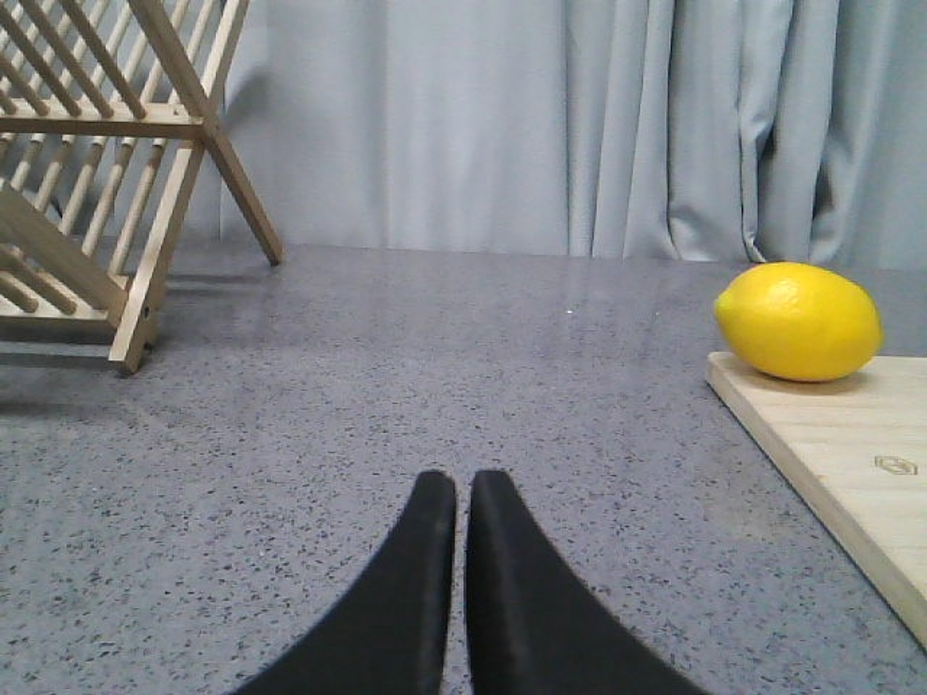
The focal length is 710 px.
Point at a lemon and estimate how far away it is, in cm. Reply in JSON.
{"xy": [800, 322], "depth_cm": 37.2}
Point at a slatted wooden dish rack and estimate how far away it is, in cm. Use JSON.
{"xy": [78, 252], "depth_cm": 38.5}
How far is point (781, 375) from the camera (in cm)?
39.4
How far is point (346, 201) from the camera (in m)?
0.765
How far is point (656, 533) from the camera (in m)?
0.295
